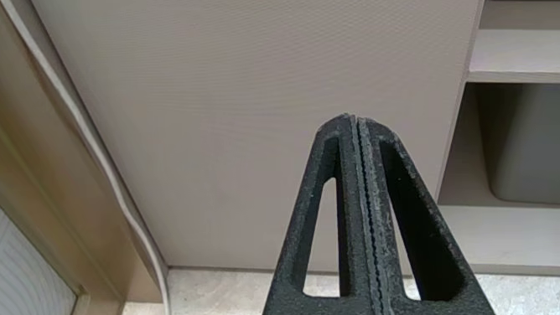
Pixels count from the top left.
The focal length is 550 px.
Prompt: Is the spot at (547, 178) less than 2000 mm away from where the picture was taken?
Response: Yes.

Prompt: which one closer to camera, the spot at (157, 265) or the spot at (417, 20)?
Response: The spot at (417, 20) is closer to the camera.

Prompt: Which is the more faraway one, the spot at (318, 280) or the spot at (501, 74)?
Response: Farther: the spot at (318, 280)

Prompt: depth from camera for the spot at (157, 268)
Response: Looks like 839 mm.

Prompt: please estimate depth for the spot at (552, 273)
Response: I'd estimate 874 mm.

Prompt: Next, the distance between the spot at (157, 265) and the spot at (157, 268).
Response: Around 5 mm.

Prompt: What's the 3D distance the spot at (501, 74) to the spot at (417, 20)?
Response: It comes to 127 mm.

